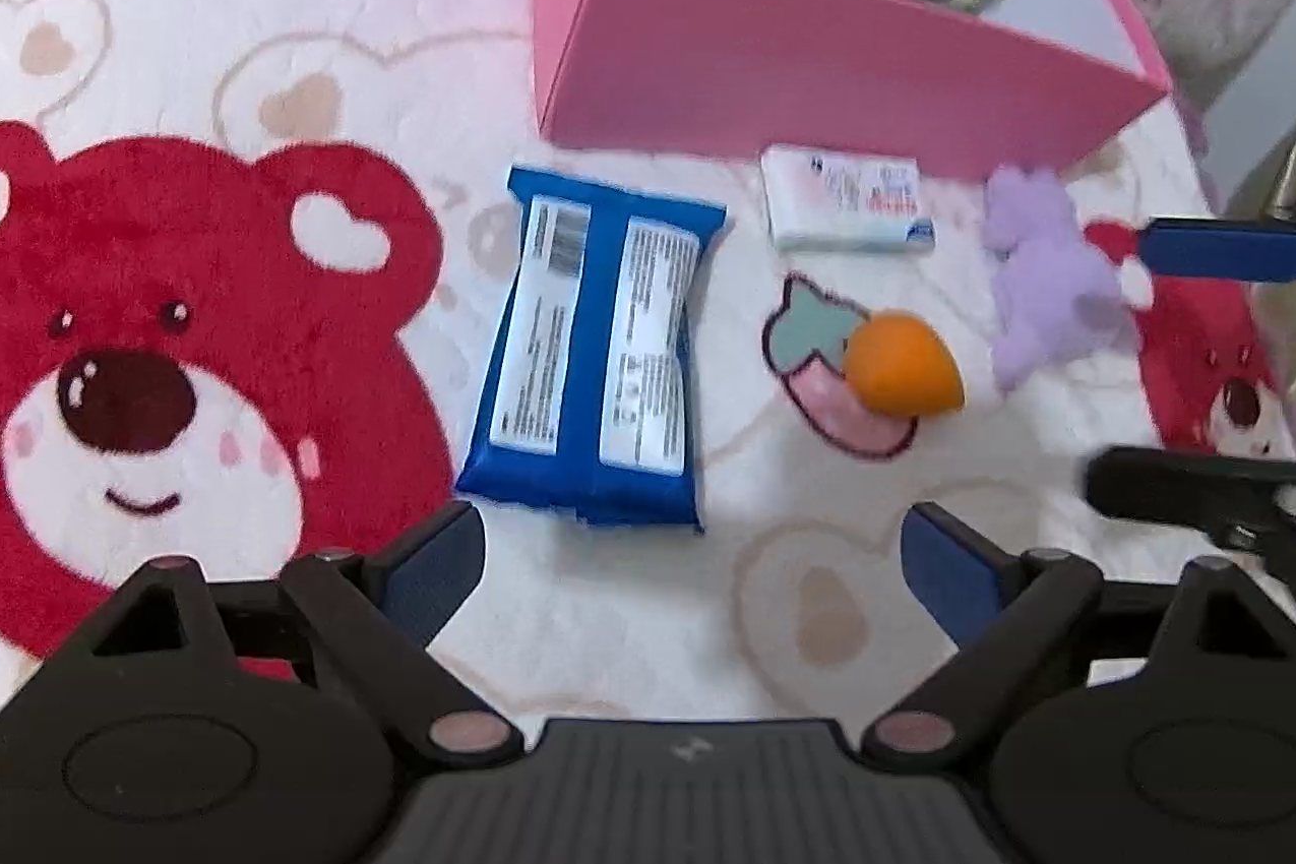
- What's the minimum gripper opening that fits around the orange carrot toy near (x=905, y=365)? (Unit: inches)
- 1.8 inches
- What's the depth to the white tissue pack near (x=849, y=197)? (Unit: inches)
- 12.6 inches
- need distance the bear-print blanket near (x=203, y=14) to the purple plush near (x=1047, y=279)
(Unit: inches)
- 16.1 inches
- From where the camera stands, is the blue wipes pack near (x=600, y=350) or the purple plush near (x=1047, y=279) closer?
- the blue wipes pack
